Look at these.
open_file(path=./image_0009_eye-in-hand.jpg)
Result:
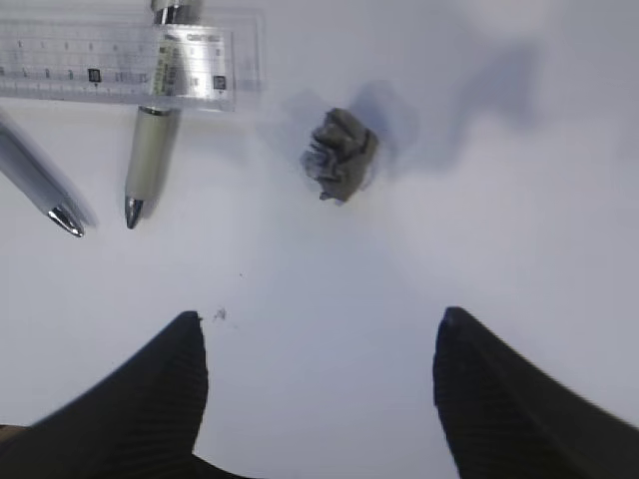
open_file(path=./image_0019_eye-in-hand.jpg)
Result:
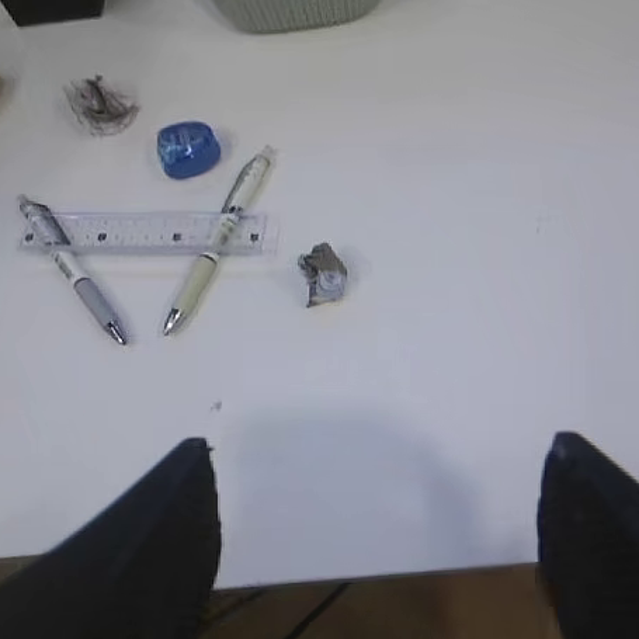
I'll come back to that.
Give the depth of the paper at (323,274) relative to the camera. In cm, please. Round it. 39
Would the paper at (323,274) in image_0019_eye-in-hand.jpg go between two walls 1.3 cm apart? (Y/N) N
